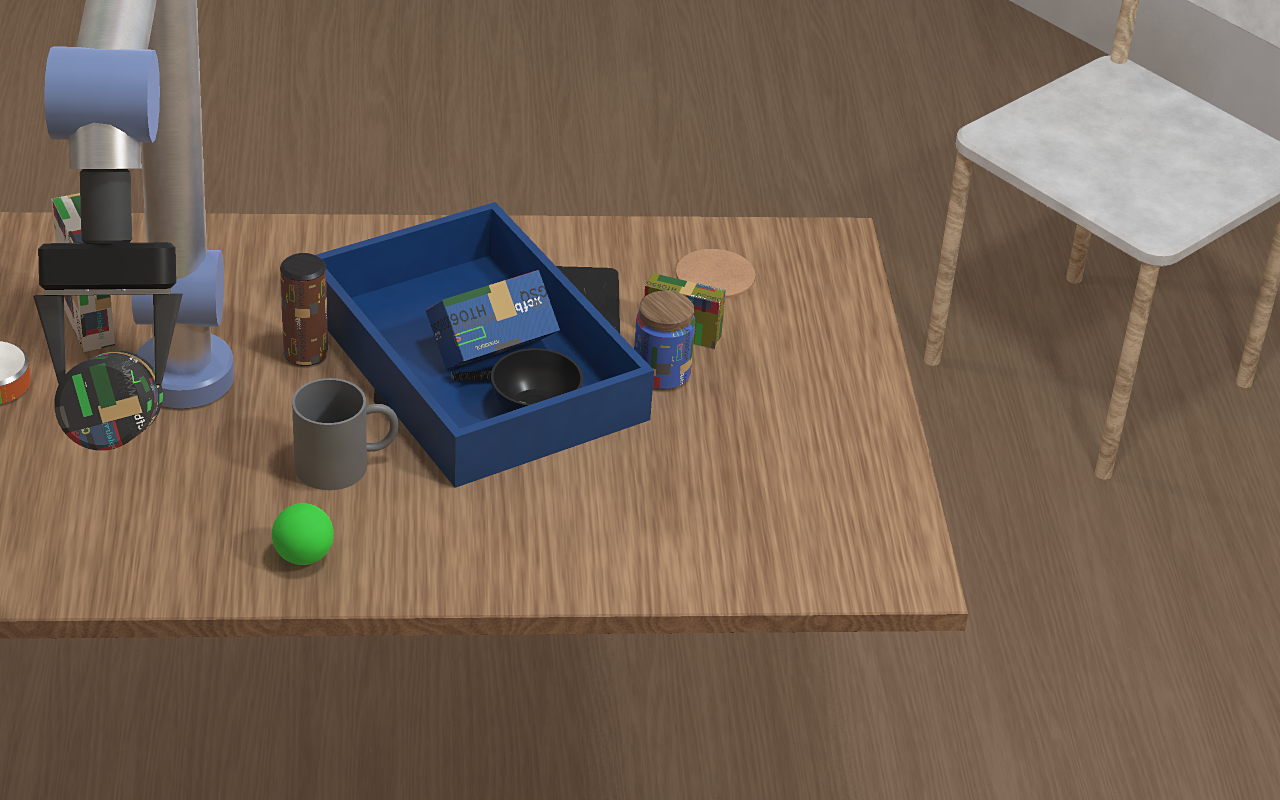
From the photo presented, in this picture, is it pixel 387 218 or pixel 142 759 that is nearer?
pixel 387 218

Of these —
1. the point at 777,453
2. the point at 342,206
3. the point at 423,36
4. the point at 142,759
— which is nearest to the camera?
the point at 777,453

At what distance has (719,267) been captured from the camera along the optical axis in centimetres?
325.4

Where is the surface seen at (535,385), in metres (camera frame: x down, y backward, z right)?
(-0.017, -3.038, -0.124)

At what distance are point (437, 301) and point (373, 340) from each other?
19.5 centimetres

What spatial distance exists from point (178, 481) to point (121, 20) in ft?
2.09

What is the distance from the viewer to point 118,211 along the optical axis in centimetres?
241.4

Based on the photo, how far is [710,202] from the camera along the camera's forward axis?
4.74 meters

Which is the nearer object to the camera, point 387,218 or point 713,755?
point 387,218

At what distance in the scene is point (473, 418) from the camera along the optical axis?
9.832 feet

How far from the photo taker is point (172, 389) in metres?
2.96

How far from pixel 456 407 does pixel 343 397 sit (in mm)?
162

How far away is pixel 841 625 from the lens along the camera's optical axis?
279.3 centimetres

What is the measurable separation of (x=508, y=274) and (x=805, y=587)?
646 millimetres

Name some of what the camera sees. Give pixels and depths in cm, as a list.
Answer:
- can [304,309]: 300.0 cm
- bowl [533,377]: 303.8 cm

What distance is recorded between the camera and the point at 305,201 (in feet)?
15.30

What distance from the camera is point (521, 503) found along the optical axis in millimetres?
2891

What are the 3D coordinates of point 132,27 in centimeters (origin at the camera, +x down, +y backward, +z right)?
(-35.4, -244.0, -48.2)
